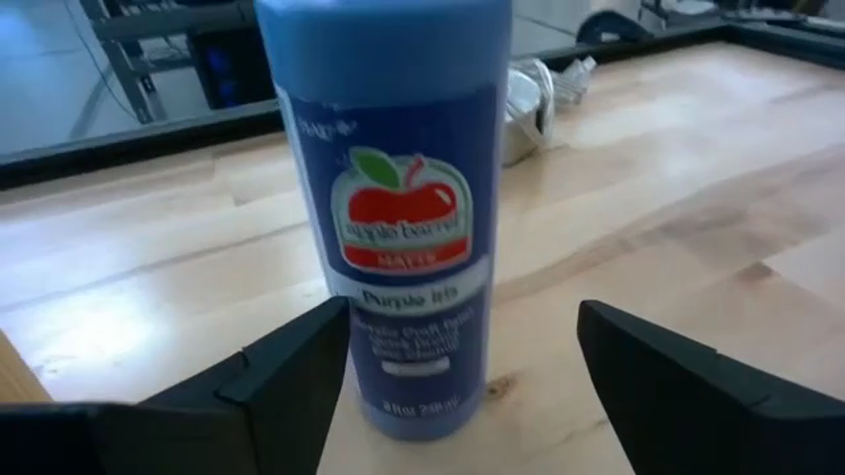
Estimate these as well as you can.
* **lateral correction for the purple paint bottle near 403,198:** left
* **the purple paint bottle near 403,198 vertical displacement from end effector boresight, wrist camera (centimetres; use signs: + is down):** -3.3
